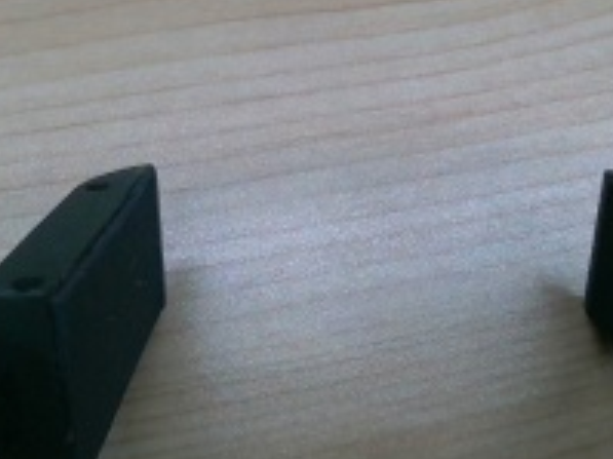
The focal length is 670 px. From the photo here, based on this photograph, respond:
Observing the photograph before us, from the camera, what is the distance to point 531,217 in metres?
0.116

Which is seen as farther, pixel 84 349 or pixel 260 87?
pixel 260 87

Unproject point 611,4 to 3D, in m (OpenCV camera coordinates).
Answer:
(0.064, -0.047, 0.136)

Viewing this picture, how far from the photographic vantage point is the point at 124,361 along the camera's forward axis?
3.17 inches

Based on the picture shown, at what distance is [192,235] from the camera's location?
115 mm

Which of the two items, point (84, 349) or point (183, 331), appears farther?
point (183, 331)

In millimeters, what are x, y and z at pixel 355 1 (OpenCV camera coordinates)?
(10, -48, 136)

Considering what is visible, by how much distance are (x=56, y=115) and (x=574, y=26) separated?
10.5 cm

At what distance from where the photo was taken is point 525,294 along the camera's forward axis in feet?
0.364

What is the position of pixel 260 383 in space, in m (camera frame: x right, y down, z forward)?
(-0.007, 0.024, 0.105)

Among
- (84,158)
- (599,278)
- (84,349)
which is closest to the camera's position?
(84,349)

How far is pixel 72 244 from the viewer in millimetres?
71

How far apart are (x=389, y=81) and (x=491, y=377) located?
0.190 ft

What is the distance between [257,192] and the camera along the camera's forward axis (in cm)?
11.9

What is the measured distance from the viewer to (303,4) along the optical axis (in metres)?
0.136

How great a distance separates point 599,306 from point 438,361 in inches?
1.05

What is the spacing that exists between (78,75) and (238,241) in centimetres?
4.8

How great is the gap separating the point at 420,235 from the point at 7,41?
90 millimetres

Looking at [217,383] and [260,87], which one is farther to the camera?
[260,87]

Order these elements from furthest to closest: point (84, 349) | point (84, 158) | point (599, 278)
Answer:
point (84, 158) > point (599, 278) > point (84, 349)

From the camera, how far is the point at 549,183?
11.9 centimetres

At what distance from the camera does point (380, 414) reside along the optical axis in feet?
0.339

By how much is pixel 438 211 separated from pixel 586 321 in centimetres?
3.0
